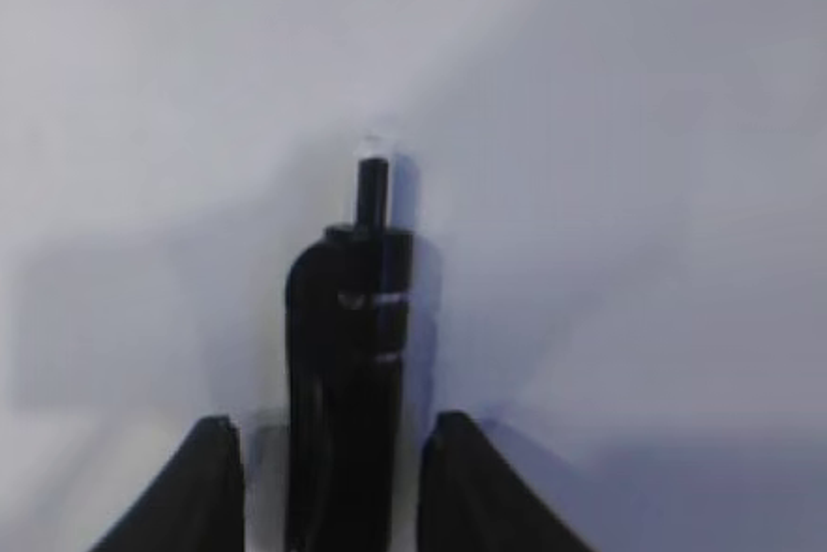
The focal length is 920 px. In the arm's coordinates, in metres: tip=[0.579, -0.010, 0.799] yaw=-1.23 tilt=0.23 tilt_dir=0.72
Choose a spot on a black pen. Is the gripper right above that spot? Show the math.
Black pen: pixel (342, 397)
Spot straight below the gripper: (326, 440)
Error right in the image ~ 0.002 m
Error up in the image ~ 0.008 m
Image right, in the arm's axes = (cos(yaw), sin(yaw)) = (cos(-1.23), sin(-1.23)) = (0.334, -0.942)
Image up, in the arm's axes = (-sin(yaw), cos(yaw)) = (0.942, 0.334)
Move = error right * image right + error up * image up = 0.002 * (0.334, -0.942) + 0.008 * (0.942, 0.334) = (0.008, 0.001) m
Goal = tip + move = (0.579, -0.010) + (0.008, 0.001) = (0.587, -0.009) m
Length of the move = sqrt(0.008**2 + 0.001**2) = 0.008 m
Lined up (within 0.02 m)? 0.008 < 0.02, so yes
